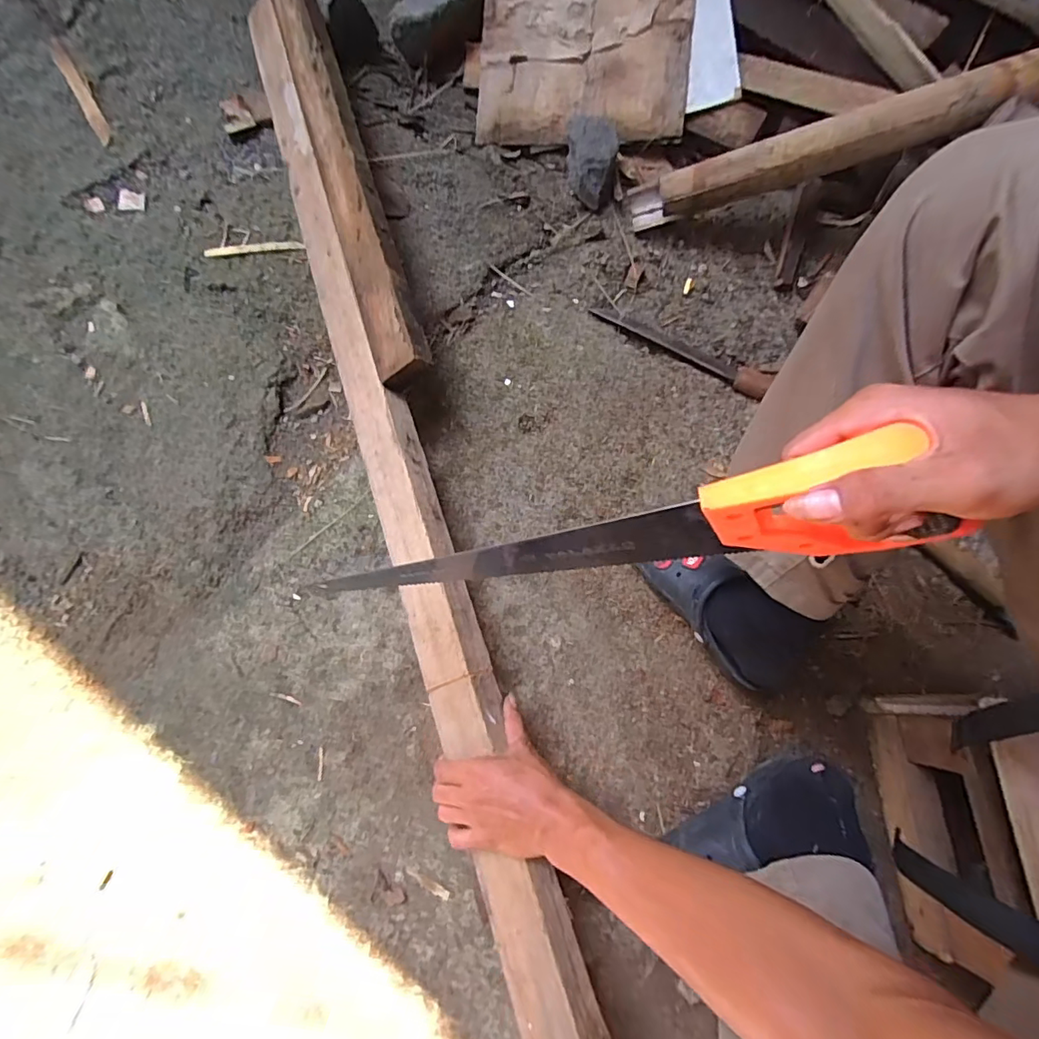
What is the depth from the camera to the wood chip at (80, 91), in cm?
84.9
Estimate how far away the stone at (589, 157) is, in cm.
80.1
